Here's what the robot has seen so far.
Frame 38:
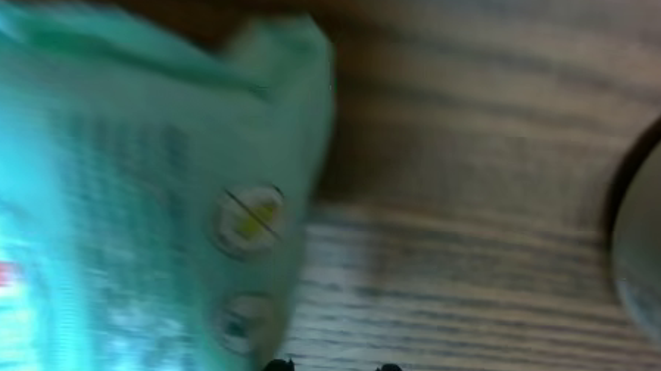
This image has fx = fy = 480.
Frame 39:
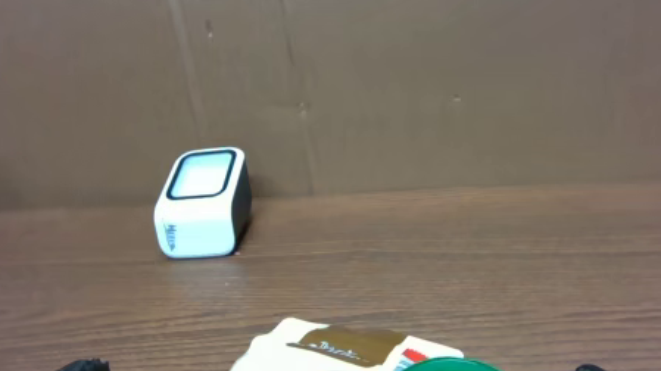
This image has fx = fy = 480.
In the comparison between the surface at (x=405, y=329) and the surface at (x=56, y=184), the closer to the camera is the surface at (x=405, y=329).
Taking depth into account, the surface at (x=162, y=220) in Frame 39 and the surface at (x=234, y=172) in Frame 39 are 9.5cm apart.
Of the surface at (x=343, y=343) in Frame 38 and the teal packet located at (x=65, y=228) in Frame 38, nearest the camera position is the teal packet located at (x=65, y=228) in Frame 38.
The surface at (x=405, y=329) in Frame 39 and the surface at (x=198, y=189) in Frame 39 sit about 29.0cm from each other.
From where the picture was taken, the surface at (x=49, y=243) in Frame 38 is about 7.4cm away.
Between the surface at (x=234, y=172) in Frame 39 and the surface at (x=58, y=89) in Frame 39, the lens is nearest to the surface at (x=234, y=172) in Frame 39.
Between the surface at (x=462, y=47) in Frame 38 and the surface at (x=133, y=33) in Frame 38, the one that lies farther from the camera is the surface at (x=462, y=47) in Frame 38.
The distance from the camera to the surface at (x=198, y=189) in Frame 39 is 54.4cm.
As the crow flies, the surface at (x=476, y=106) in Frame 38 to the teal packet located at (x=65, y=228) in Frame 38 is 7.5cm.
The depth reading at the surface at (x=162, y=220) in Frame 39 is 52.4cm.
